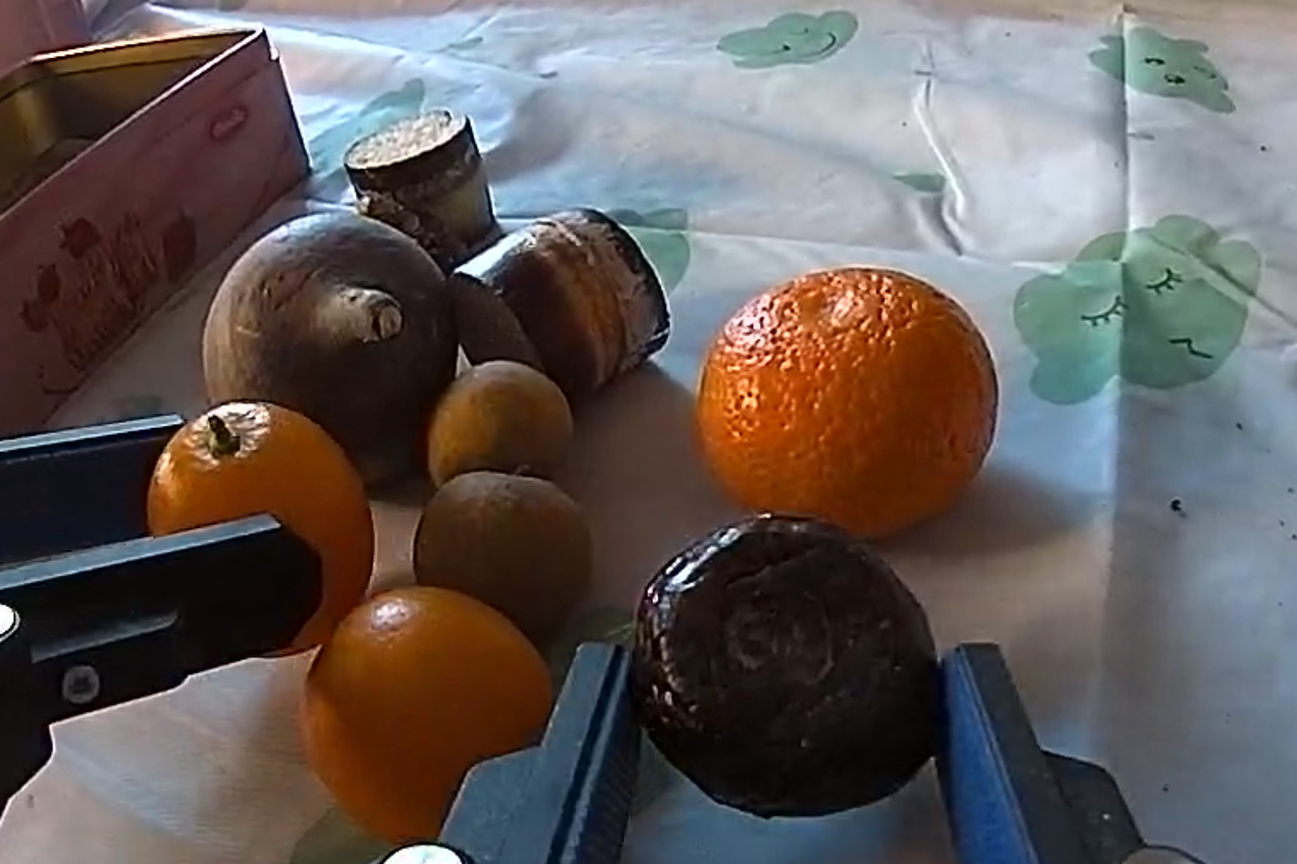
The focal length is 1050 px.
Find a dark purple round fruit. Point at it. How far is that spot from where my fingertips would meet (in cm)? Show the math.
Where the fingertips would meet: pixel (786, 689), depth: about 12.9 cm
Dark purple round fruit: pixel (781, 653), depth: about 10.9 cm
Forward = object depth - fingertip depth = 10.9 - 12.9 = -2.0 cm
Right of the fingertips: about -0.1 cm
Down from the fingertips: about -1.0 cm
Straight-line distance = sqrt(forward^2 + right^2 + down^2) = sqrt((-2.0)^2 + (-0.1)^2 + (-1.0)^2) = 2.2 cm
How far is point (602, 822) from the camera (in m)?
0.09
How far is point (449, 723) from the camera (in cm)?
11.5
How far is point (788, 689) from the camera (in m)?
0.11
